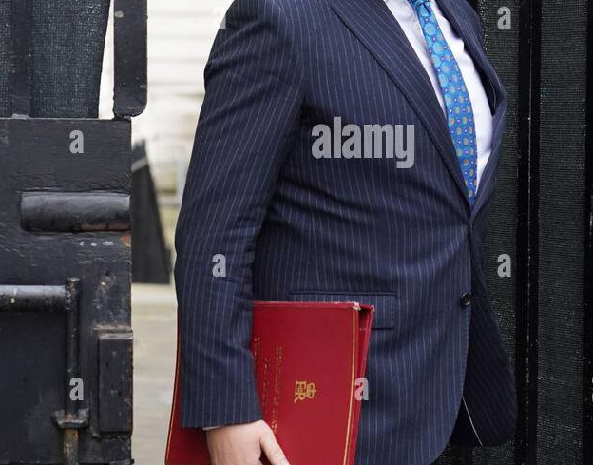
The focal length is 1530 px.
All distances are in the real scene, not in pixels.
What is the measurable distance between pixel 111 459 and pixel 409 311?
76 centimetres

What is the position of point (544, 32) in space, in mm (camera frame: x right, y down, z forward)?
(659, -532, 4036)

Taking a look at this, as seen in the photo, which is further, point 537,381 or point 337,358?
point 537,381

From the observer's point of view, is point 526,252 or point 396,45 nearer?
point 396,45

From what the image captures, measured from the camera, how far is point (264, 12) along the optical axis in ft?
10.4

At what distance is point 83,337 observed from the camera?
11.2 ft

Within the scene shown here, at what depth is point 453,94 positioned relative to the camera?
336cm

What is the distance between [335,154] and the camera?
319cm

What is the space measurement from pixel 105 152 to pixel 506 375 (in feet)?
3.49

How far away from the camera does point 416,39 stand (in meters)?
3.41

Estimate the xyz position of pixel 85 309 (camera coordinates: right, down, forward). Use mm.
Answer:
(-467, 170, 3407)

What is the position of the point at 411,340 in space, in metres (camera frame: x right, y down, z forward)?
(0.25, 0.23, 3.27)

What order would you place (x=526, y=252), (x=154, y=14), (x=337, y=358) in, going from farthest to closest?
1. (x=154, y=14)
2. (x=526, y=252)
3. (x=337, y=358)

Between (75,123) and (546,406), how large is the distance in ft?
5.11

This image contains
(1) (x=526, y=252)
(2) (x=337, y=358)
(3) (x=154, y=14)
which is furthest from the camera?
(3) (x=154, y=14)

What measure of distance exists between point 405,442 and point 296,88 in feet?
2.58

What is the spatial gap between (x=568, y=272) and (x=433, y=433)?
91 cm

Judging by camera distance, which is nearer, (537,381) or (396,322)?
(396,322)

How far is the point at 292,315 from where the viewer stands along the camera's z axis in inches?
126

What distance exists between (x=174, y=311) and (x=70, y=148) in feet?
37.3

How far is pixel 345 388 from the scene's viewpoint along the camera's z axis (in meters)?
3.12

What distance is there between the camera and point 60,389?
3.43m

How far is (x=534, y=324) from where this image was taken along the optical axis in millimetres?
4040
